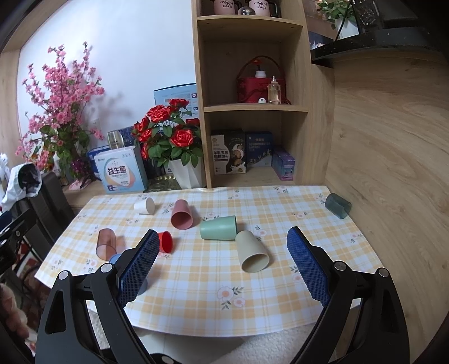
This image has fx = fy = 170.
[request] If the beige cup near 253,254 tows the white cup near 145,206 behind it, which way is the pair heading in the image, right or left?
[reply] right
[request] Suppose this photo were printed on window glass so it reads correctly from indoors. Seen from outdoors, is the beige cup near 253,254 to the left or right of the white cup near 145,206?
[reply] left
